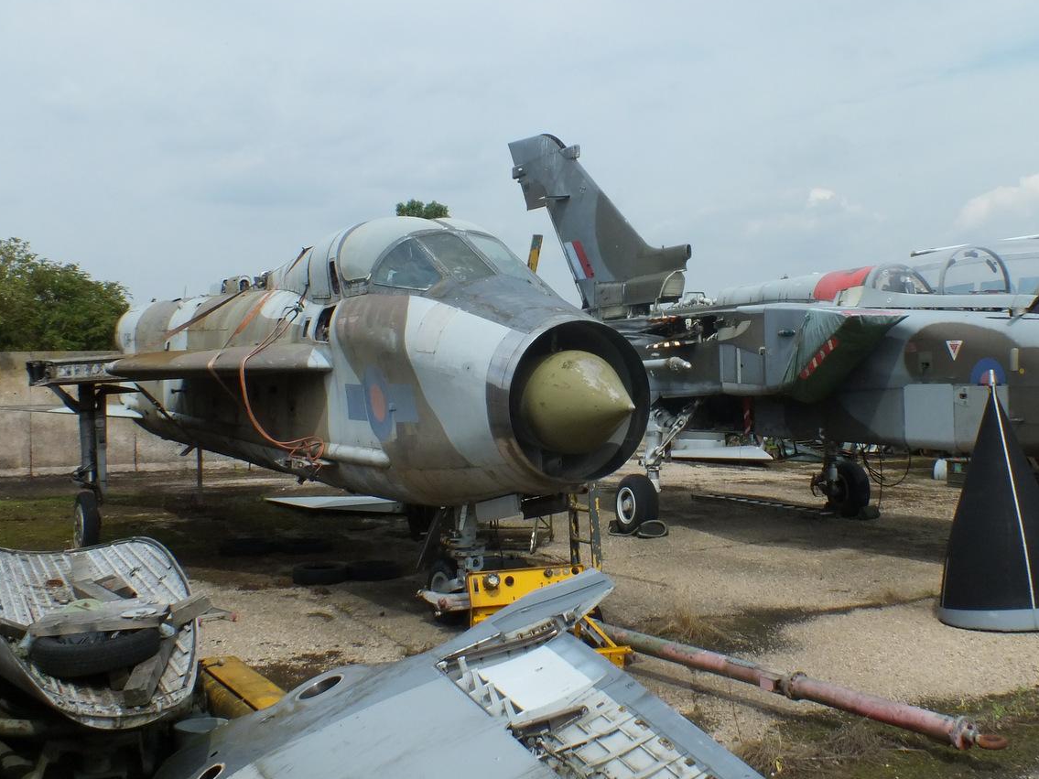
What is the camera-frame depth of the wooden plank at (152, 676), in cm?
341.8
